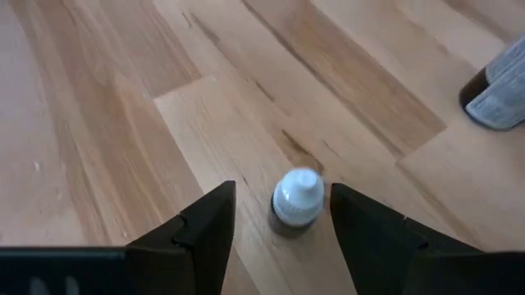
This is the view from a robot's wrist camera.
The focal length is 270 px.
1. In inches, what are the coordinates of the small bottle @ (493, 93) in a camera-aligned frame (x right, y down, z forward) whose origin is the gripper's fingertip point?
(4.2, -1.9, 0.9)
